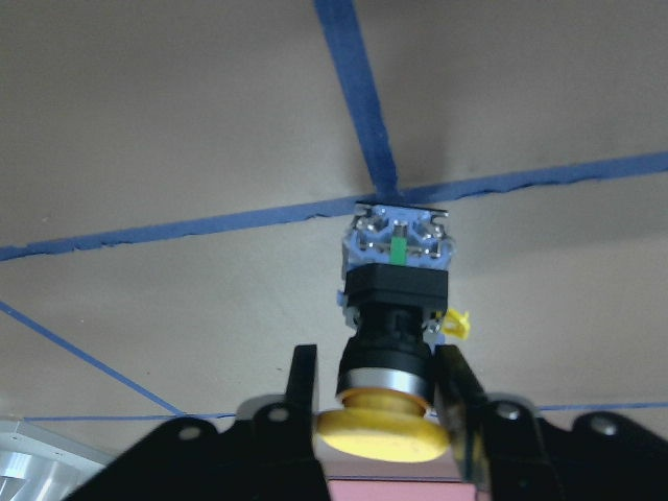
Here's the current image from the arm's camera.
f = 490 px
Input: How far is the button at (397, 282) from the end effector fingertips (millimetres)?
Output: 30 millimetres.
